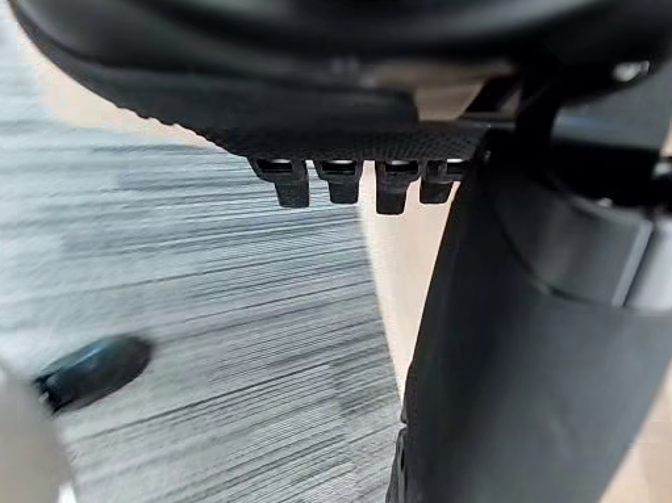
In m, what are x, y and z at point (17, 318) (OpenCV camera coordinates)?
(-0.387, 0.083, 0.508)

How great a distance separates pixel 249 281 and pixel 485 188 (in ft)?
1.97

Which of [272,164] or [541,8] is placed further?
[272,164]

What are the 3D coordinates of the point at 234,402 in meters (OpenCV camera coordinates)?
(-0.150, 0.224, 0.585)

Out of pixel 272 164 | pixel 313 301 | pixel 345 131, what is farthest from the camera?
pixel 313 301

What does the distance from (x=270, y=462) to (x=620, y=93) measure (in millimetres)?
655

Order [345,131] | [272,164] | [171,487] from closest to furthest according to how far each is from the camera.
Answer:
[345,131] < [272,164] < [171,487]

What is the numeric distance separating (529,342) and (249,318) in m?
0.60

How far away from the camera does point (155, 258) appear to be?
580 mm

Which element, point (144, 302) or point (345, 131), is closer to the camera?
point (345, 131)

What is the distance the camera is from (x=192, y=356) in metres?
0.57

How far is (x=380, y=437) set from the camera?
0.66 meters

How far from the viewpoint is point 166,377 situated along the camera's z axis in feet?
1.83

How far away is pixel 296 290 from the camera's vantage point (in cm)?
65.1

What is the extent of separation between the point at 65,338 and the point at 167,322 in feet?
0.38

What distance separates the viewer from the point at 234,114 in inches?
2.29

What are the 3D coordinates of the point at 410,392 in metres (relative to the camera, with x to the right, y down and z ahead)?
(0.013, 0.024, 0.064)

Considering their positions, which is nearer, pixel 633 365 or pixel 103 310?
pixel 633 365

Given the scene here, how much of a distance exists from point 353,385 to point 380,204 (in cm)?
56.5

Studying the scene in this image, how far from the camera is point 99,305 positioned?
544 mm

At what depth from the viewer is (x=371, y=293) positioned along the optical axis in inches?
27.66

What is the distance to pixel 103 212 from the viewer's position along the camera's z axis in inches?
22.30

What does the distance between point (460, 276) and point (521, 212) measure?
1.2 cm
